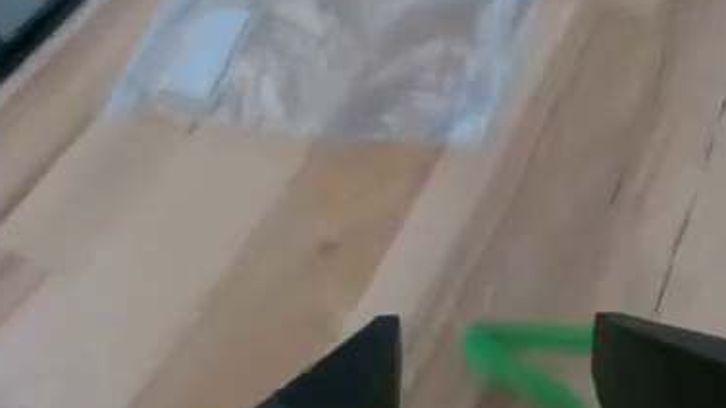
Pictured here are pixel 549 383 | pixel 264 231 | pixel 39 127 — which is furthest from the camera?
pixel 39 127

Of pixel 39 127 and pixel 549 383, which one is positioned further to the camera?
pixel 39 127

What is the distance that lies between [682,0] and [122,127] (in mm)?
211

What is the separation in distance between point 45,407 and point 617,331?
166mm

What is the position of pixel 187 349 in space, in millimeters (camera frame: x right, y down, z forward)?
(-50, 43, 187)

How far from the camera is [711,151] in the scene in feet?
0.60

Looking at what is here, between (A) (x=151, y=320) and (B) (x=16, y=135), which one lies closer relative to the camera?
(A) (x=151, y=320)

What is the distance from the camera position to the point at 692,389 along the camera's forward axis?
0.229ft

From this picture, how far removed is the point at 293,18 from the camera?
0.26 m

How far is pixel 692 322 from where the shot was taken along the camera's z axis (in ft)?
0.51

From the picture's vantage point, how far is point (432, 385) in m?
0.16

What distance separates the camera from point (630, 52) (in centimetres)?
21.0

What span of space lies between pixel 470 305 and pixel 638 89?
9.5cm

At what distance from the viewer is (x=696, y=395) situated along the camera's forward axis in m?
0.07

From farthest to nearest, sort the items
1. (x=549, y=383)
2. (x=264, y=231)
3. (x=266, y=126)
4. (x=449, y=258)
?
(x=266, y=126) → (x=264, y=231) → (x=449, y=258) → (x=549, y=383)

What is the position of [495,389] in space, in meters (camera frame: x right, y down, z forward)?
(0.035, 0.049, 0.159)

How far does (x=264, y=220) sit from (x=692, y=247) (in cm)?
13.0

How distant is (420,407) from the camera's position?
0.16 meters

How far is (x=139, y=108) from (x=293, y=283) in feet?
0.34

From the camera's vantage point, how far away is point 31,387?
0.19 m

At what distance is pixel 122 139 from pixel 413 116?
4.24 inches

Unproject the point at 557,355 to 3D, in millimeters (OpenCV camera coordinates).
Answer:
(52, 40, 160)

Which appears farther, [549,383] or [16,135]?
[16,135]
